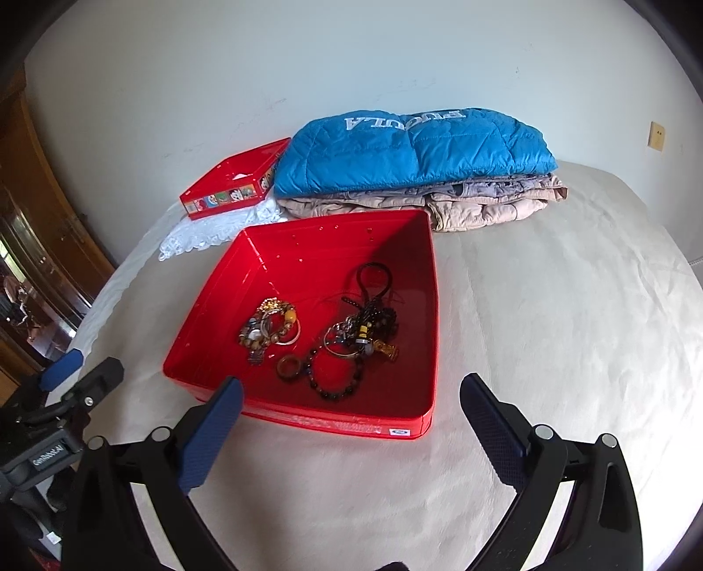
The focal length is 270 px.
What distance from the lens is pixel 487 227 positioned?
1.131 feet

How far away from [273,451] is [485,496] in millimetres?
187

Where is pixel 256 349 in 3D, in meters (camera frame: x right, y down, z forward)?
(-0.104, 0.055, 0.279)

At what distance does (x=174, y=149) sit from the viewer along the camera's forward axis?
2.092 feet

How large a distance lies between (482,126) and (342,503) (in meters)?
0.51

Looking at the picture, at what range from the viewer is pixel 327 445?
20.8cm

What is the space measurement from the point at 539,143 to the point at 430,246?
290 mm

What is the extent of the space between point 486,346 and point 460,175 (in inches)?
9.82

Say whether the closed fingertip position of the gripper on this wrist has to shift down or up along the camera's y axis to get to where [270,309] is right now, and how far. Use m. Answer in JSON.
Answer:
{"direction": "up", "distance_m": 0.024}

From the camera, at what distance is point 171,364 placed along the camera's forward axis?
0.734 feet

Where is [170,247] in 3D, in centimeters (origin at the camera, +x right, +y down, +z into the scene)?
(-40.0, -11.5, 49.1)

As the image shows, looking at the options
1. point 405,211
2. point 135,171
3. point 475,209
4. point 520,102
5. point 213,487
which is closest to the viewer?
point 213,487

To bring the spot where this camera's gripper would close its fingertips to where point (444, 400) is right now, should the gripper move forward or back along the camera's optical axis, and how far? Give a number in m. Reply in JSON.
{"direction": "forward", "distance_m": 0.085}

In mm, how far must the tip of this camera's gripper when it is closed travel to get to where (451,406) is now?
129

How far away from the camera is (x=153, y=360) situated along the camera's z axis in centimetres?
31.3

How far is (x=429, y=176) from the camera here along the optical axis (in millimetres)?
349

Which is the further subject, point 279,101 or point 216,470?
point 279,101

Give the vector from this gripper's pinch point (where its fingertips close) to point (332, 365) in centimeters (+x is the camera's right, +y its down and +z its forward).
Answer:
(-2.0, 2.9, 13.1)

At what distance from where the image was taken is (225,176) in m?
0.66

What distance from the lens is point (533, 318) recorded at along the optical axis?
24.1 centimetres

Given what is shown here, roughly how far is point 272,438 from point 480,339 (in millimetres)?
220

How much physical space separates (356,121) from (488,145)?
24.6 cm

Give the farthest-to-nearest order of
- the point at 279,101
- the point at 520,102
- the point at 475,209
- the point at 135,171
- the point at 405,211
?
the point at 135,171, the point at 279,101, the point at 520,102, the point at 475,209, the point at 405,211

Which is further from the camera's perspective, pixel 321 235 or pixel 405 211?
pixel 321 235

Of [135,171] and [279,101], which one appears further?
[135,171]

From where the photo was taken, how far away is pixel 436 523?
0.15 meters

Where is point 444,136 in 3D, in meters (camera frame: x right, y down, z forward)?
(0.139, -0.243, 0.335)
